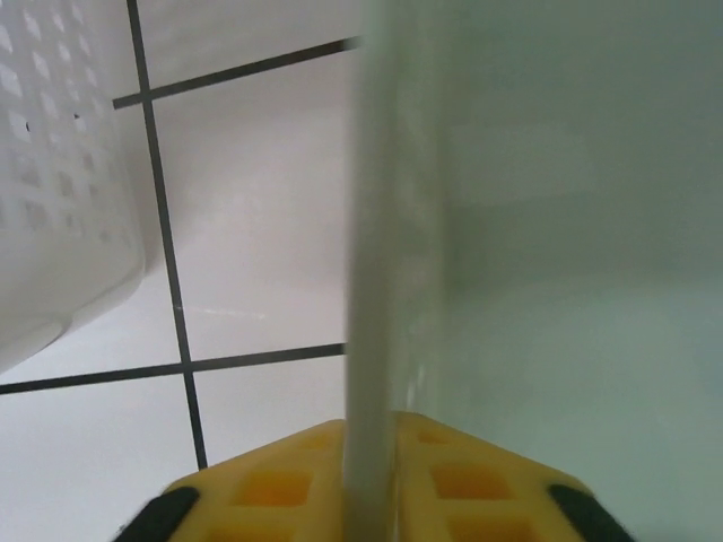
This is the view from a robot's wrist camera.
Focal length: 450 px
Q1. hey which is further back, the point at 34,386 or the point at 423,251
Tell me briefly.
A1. That's the point at 34,386.

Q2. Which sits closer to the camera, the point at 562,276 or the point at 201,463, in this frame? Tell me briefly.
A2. The point at 562,276 is the nearer one.

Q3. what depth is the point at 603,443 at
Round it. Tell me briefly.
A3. It's 5 inches away.

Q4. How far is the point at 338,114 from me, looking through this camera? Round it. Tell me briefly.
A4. 6 inches from the camera.

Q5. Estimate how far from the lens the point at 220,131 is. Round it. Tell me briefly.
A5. 6 inches from the camera.

